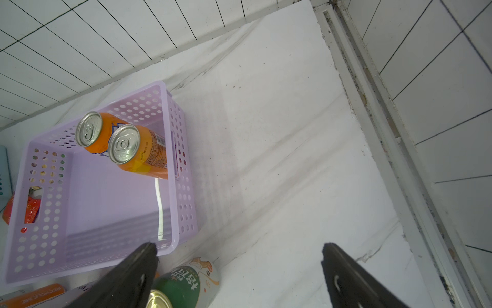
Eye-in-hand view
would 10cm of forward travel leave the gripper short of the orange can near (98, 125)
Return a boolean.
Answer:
True
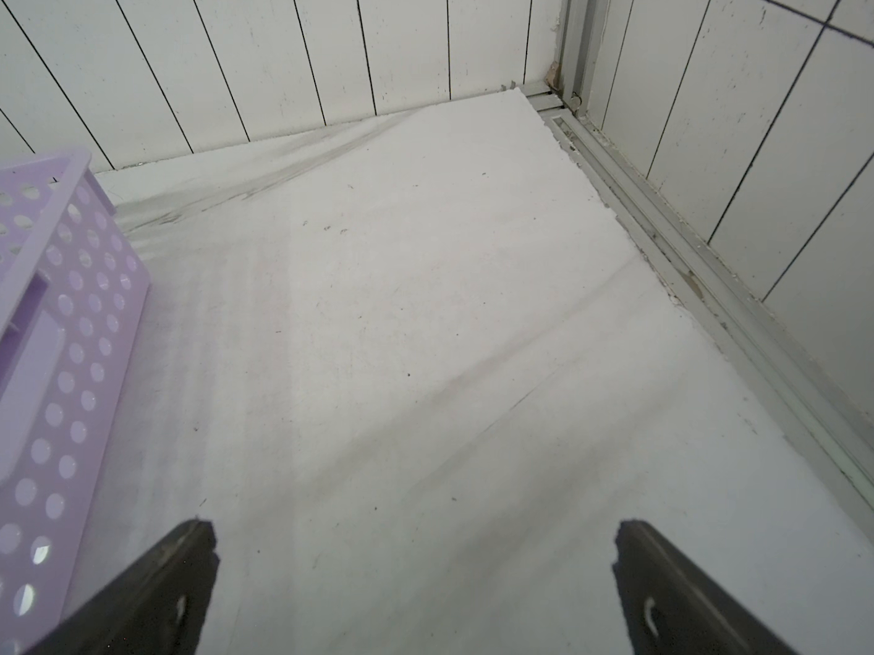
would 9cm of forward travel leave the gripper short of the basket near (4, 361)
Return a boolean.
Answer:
False
